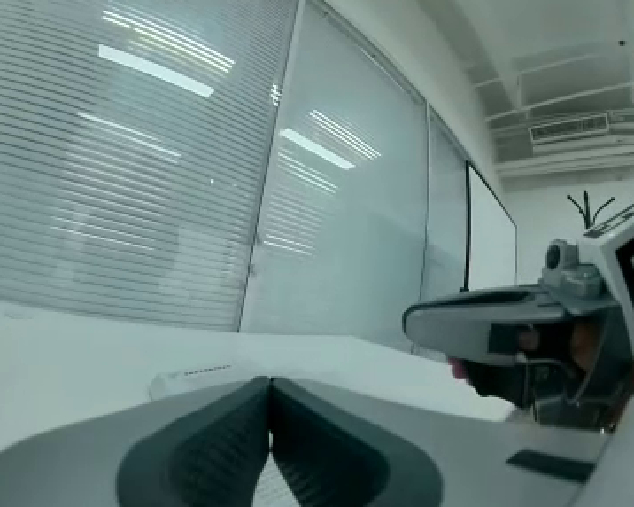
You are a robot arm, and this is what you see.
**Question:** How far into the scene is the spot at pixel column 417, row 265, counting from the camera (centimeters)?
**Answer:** 143.2cm.

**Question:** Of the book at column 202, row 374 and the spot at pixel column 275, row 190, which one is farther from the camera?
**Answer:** The spot at pixel column 275, row 190.

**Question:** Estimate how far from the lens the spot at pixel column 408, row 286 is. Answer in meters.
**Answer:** 1.369m.

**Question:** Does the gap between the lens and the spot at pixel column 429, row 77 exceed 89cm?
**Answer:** Yes.

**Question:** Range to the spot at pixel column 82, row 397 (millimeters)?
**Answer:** 203mm.

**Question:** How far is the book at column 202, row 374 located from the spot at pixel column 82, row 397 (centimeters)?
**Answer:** 18.6cm.

